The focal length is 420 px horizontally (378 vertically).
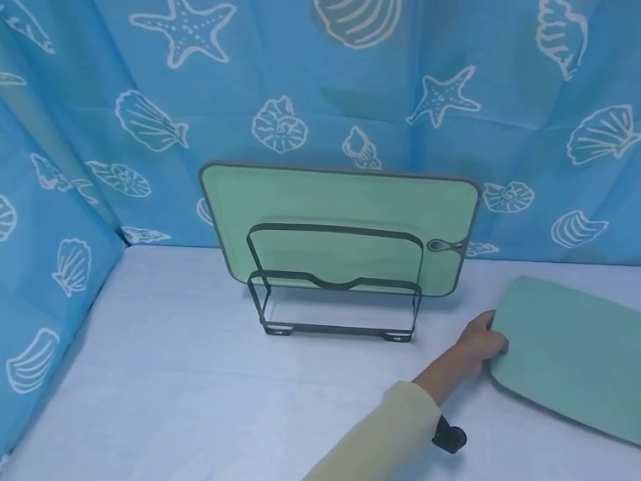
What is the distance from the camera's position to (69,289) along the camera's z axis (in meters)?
0.662

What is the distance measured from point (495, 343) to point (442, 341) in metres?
0.130

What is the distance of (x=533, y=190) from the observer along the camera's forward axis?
60.6 cm

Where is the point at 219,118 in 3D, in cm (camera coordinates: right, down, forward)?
(-12.7, -17.3, 58.0)

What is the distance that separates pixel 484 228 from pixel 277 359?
1.365 ft

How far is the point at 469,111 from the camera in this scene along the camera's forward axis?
534 mm

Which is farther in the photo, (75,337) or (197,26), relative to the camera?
(75,337)

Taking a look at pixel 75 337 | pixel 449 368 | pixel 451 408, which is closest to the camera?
pixel 449 368

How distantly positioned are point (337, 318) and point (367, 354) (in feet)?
0.263

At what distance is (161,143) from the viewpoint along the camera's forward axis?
0.618 m

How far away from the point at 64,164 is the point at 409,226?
0.538 m

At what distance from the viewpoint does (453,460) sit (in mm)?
518

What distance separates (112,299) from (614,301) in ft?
2.697

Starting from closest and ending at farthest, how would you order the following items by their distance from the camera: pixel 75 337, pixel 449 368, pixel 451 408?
1. pixel 449 368
2. pixel 451 408
3. pixel 75 337

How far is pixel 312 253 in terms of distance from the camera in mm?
649

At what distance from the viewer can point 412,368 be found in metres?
0.610

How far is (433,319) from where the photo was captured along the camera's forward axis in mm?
655

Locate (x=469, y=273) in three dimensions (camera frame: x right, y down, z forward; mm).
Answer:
(263, 64, 706)

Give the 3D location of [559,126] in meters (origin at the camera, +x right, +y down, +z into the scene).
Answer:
(0.310, -0.164, 0.514)

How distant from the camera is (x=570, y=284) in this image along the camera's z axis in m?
0.653

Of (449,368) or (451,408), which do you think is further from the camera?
(451,408)

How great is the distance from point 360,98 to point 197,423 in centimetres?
52.5

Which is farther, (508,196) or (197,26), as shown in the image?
(508,196)
